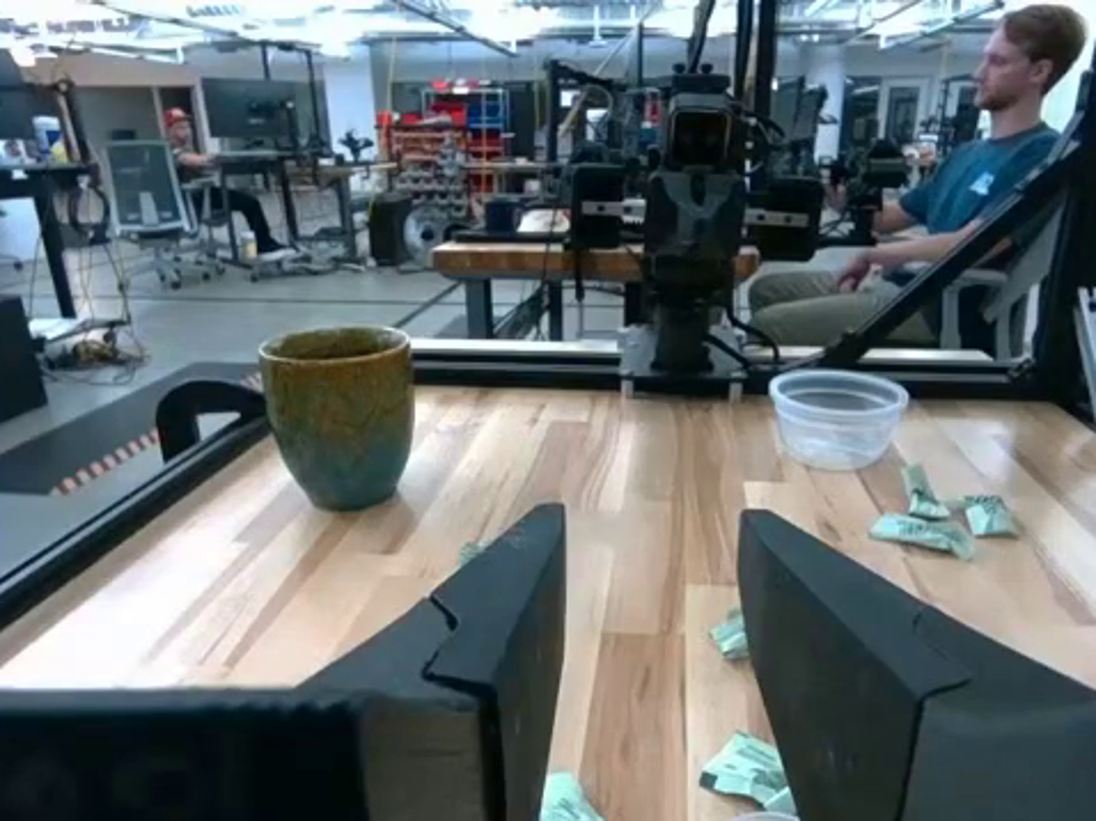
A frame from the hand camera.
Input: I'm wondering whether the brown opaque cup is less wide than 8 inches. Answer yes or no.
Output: yes
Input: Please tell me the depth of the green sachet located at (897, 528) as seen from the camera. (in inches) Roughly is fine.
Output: 19
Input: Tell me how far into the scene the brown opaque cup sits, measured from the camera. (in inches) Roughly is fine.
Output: 19
